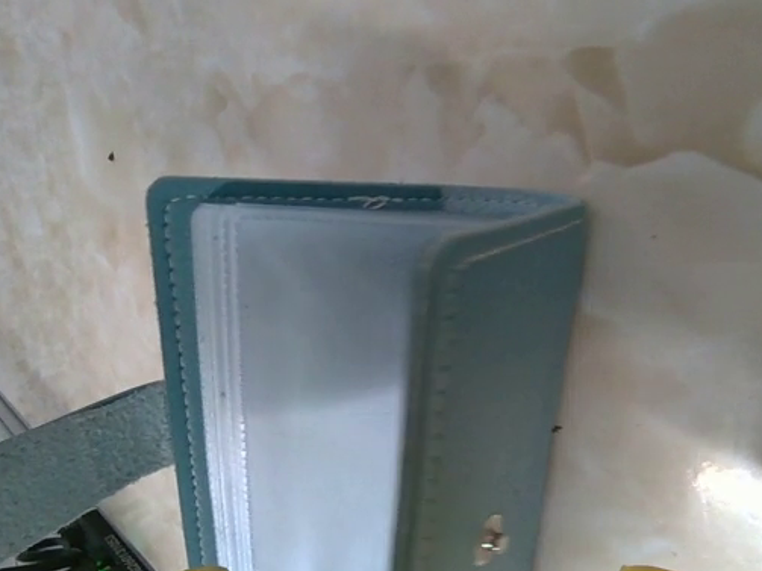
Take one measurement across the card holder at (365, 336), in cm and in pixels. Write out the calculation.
True size ≈ 8.1 cm
Edge pixels: (174, 447), (548, 460)
Size in the image = √((548 − 174)² + (460 − 447)²) = 374 px
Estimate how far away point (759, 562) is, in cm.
11.3
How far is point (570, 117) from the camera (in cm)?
11.6
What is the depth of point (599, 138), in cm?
11.3
